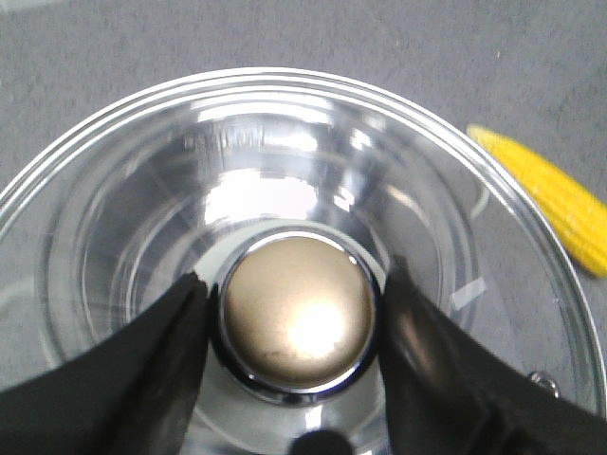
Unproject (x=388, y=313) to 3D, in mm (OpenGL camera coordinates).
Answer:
(20, -25, -111)

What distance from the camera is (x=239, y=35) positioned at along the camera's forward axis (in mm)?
529

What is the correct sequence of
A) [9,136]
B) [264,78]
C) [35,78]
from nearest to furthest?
1. [264,78]
2. [9,136]
3. [35,78]

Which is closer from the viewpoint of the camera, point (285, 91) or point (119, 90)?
point (285, 91)

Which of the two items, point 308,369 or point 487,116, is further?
point 487,116

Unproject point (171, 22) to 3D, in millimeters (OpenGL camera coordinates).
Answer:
(-151, 209, -530)

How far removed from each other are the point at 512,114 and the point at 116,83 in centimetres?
41.6

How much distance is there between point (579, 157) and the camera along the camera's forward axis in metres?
0.48

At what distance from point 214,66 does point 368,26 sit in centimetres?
19.2

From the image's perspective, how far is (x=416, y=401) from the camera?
0.303 feet

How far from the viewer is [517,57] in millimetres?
549

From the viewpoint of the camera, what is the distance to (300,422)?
0.11 m

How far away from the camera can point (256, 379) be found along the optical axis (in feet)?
0.34

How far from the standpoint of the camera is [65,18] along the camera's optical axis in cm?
51.8

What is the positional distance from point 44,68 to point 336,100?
37.2 cm

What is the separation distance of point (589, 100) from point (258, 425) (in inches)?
21.77

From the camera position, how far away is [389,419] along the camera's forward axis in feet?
0.35

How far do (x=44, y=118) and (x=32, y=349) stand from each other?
220mm

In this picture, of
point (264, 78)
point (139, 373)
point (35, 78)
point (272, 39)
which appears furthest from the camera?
point (272, 39)

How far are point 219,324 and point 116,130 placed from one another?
0.512 feet

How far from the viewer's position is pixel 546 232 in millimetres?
191

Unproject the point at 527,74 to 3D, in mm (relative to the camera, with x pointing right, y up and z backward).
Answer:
(255, 151, -535)

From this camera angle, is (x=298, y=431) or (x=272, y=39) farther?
(x=272, y=39)
